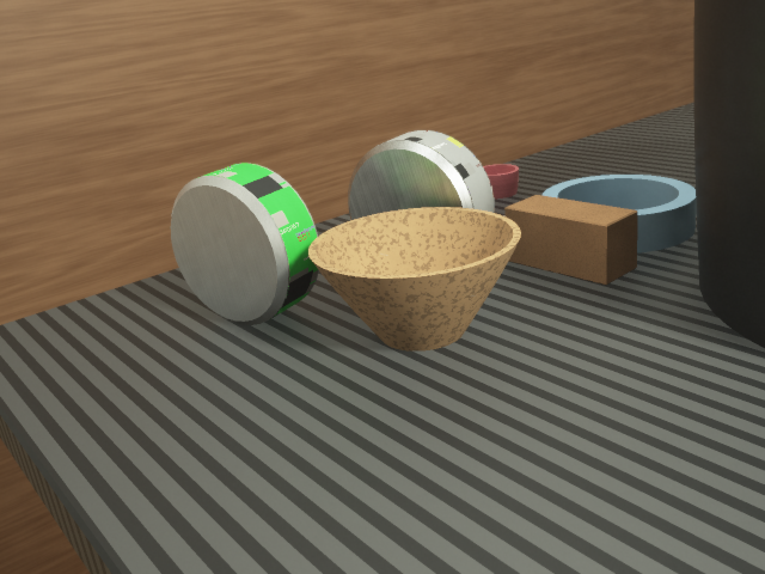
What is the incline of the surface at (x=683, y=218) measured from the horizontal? Around 90 degrees.
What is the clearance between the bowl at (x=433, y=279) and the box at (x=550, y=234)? Around 0.05 m.
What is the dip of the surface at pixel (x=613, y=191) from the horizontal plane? Around 90 degrees.
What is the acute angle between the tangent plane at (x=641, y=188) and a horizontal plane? Around 90 degrees.
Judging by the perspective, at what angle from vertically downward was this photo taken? Around 68 degrees.
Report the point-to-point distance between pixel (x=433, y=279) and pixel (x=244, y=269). Around 0.12 m.
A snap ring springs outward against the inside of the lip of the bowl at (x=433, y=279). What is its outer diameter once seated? Around 0.10 m.
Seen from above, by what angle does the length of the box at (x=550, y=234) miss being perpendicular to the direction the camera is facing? Around 48 degrees.
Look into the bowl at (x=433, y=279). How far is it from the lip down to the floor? Around 0.05 m.
